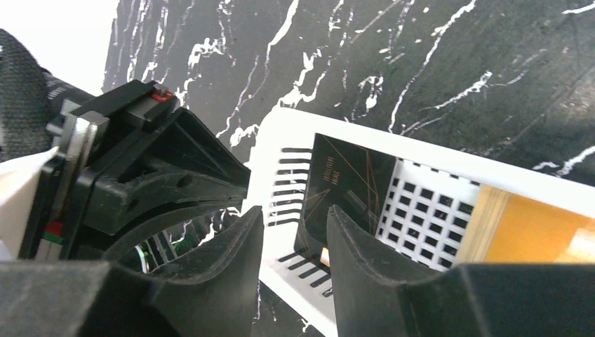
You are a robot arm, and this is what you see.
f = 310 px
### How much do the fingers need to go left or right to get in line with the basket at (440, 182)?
right by 0.073 m

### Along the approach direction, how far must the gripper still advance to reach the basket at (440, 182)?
0.010 m

